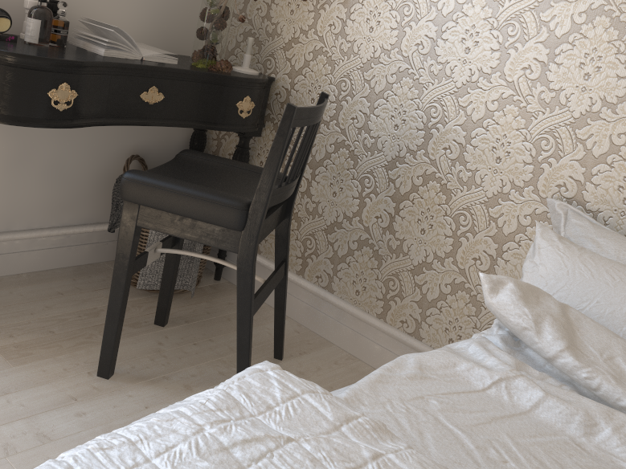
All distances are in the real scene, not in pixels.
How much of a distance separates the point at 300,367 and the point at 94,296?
29.6 inches

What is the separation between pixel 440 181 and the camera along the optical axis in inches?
85.8

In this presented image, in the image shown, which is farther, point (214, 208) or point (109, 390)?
point (109, 390)

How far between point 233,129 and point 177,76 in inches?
11.3

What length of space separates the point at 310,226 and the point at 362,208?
0.79 ft

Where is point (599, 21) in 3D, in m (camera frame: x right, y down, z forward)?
(0.76, -0.56, 1.81)

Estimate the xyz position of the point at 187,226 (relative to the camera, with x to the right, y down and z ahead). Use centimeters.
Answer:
(-32, -2, 184)

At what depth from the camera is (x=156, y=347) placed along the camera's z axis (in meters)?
2.23

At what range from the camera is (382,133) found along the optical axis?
2.30 metres

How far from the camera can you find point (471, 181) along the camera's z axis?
211cm

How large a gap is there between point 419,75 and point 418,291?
2.23 ft

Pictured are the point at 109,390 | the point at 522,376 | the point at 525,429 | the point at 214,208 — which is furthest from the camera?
the point at 109,390

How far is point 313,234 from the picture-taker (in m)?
2.54

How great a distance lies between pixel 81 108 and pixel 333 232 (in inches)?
37.2

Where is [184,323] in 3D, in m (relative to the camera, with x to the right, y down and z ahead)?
(-0.43, 0.29, 2.42)

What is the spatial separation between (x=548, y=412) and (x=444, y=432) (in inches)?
9.0

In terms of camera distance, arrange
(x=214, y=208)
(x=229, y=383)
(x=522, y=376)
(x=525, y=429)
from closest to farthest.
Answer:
(x=229, y=383) → (x=525, y=429) → (x=522, y=376) → (x=214, y=208)

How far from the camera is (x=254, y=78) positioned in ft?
7.93

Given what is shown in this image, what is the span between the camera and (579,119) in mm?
1879

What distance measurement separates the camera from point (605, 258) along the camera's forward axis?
5.34ft

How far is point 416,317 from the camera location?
7.51 feet

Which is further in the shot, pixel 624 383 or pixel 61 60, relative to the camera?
pixel 61 60

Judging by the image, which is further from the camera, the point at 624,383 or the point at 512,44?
the point at 512,44
